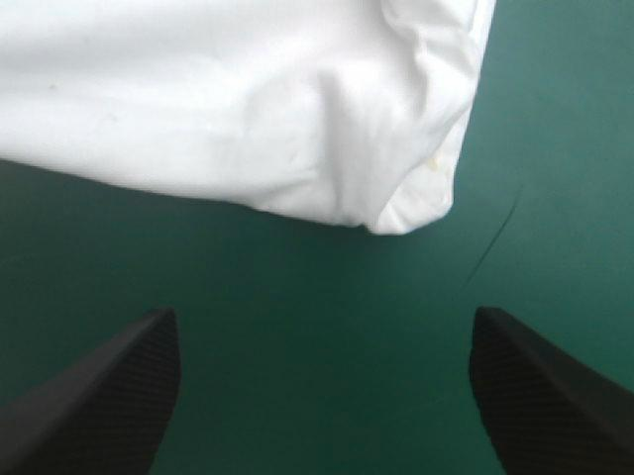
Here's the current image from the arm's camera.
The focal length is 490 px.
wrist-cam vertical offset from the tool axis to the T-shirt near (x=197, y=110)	Up 4.8 cm
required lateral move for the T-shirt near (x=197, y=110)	Left
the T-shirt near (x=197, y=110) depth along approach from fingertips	6.3 cm
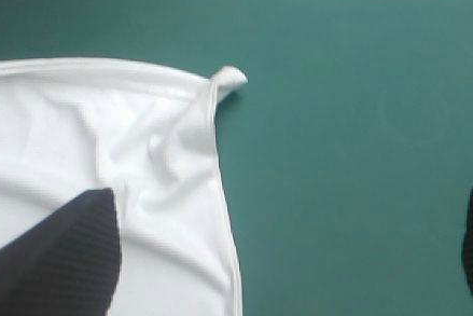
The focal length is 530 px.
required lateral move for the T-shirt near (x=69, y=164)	Left
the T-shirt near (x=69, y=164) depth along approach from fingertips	24.2 cm
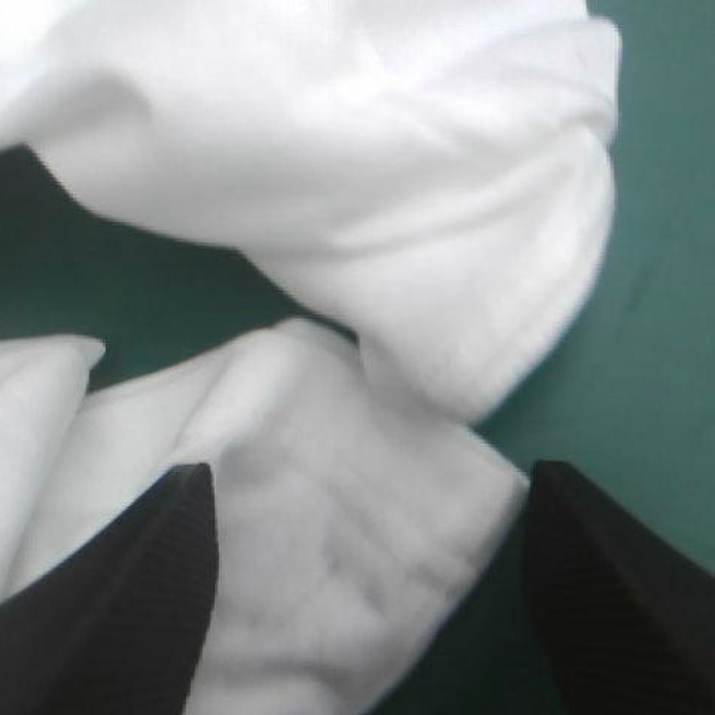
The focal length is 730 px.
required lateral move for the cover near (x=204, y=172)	Left
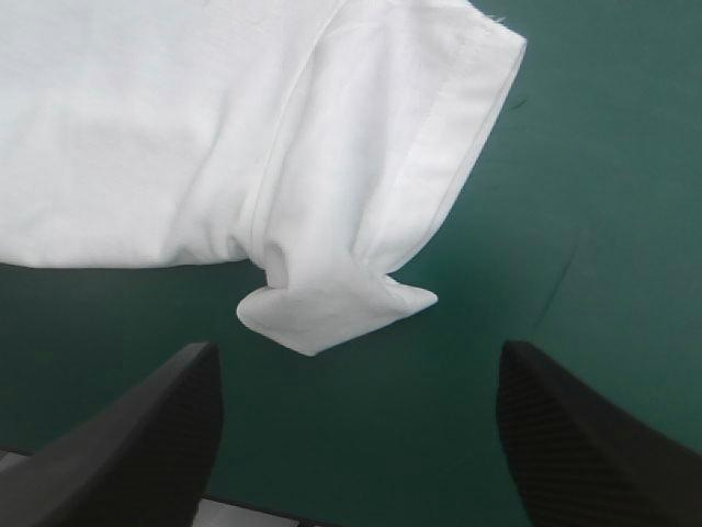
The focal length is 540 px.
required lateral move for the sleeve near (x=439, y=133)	Right
